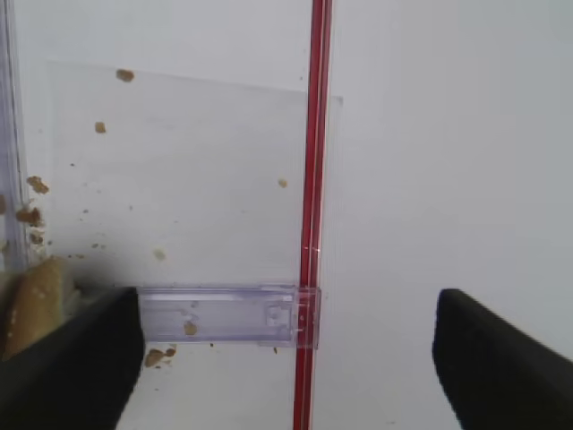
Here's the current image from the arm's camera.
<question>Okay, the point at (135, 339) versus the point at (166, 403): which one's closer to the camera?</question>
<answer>point at (135, 339)</answer>
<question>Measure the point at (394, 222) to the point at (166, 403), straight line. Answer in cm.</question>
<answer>17.9</answer>
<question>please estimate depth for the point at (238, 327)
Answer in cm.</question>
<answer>26.6</answer>
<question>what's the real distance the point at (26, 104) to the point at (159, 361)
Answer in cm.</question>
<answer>16.4</answer>
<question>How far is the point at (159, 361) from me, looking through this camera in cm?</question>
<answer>26.8</answer>
